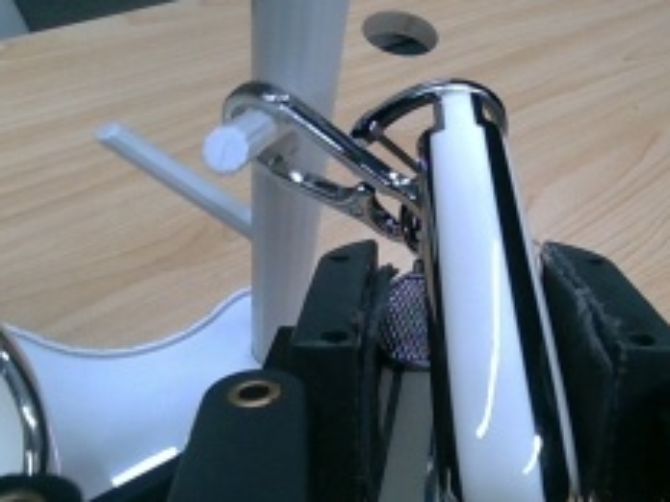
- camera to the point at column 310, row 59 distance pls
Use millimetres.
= 138
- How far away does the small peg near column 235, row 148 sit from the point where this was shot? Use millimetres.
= 97
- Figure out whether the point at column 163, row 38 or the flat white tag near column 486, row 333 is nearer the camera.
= flat white tag near column 486, row 333
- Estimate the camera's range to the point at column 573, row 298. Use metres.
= 0.087
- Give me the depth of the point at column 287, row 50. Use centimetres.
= 13.6
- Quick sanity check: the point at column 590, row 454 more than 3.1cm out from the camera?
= Yes
